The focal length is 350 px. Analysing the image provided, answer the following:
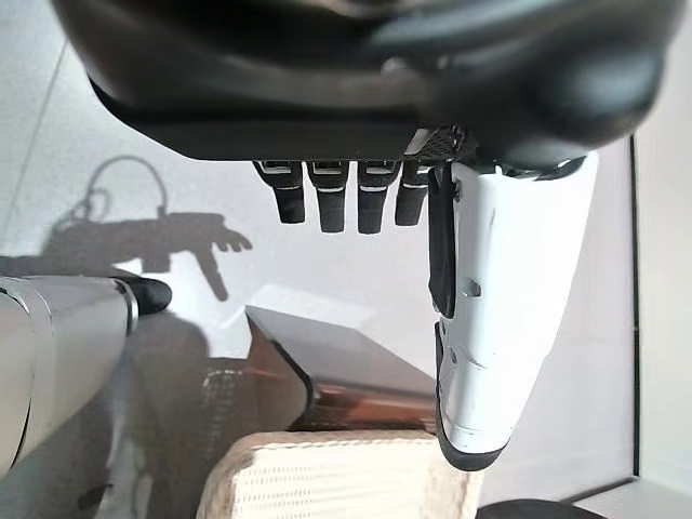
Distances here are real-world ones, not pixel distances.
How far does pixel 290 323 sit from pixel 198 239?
23.3cm

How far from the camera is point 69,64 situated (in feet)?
1.782

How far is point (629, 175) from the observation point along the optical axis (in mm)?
1496

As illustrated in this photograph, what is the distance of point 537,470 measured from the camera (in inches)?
42.37

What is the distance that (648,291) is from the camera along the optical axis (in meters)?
1.395

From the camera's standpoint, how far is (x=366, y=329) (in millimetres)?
800

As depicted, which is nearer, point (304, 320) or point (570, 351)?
point (304, 320)

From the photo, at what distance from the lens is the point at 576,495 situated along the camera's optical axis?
1.145m

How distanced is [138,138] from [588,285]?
1461 mm

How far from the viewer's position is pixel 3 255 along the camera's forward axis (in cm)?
50.2

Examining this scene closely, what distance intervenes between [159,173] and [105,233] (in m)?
0.129

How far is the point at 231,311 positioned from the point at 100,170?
0.315 meters

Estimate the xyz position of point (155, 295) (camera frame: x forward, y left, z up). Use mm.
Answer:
(577, 330, -71)

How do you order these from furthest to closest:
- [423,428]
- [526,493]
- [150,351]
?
[526,493], [150,351], [423,428]

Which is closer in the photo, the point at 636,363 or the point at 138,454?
the point at 138,454

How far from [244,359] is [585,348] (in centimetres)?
121.2

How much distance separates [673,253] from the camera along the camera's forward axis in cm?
133.6

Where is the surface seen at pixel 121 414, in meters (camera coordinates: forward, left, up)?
(0.566, 0.379, -0.264)

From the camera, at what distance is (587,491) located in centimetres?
119.2

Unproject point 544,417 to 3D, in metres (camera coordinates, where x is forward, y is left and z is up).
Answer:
(1.113, -0.606, -0.529)

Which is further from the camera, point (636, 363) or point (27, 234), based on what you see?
point (636, 363)

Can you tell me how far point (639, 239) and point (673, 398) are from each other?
0.618 m

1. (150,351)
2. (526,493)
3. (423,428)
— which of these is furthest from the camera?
(526,493)
